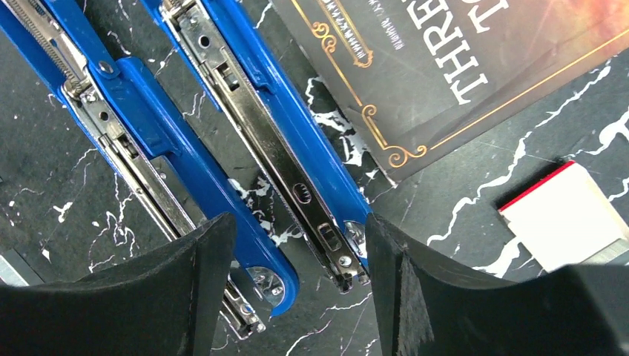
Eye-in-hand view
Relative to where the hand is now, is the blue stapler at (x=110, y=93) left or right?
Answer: Left.
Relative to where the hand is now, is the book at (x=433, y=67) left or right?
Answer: Right.
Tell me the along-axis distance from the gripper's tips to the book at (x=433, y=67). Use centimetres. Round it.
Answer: 4 centimetres.
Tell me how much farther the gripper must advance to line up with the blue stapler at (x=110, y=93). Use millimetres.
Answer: 33 millimetres.
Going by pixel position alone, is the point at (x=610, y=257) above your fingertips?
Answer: No.
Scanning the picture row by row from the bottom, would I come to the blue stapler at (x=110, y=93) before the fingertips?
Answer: No.
